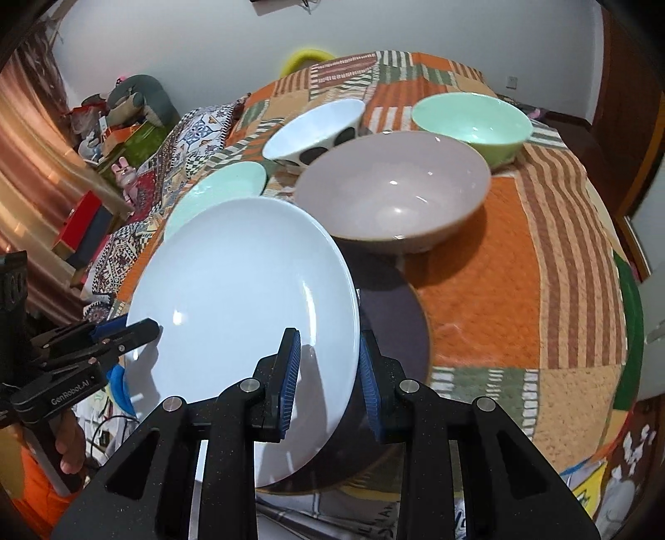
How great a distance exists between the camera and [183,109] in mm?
1239

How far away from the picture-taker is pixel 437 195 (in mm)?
198

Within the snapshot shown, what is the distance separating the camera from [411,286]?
0.166 m

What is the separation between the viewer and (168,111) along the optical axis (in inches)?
43.88

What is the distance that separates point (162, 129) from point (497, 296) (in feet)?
5.873

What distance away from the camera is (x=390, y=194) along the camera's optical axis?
0.231m

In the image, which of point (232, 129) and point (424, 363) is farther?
point (232, 129)

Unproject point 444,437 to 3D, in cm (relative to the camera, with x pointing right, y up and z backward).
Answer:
(3.2, -4.3, -5.3)

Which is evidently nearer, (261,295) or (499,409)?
(499,409)

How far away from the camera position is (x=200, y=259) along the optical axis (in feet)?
0.599

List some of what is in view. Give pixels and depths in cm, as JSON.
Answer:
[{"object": "pink bowl", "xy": [395, 195], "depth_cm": 22.9}, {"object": "green bowl", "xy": [474, 120], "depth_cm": 24.6}, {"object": "patchwork cloth", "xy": [519, 270], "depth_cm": 15.4}, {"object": "white plate", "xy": [241, 299], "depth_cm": 16.8}, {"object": "dark plate", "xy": [399, 328], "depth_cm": 15.3}]

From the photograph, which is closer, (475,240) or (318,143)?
(475,240)

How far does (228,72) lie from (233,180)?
51.89 inches

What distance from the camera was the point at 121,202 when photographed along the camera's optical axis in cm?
123.8

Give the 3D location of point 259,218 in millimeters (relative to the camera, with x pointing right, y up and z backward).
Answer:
(-43, 39, -165)

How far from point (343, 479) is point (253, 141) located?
49.2cm

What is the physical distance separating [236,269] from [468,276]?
0.545 feet

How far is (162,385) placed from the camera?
152 millimetres
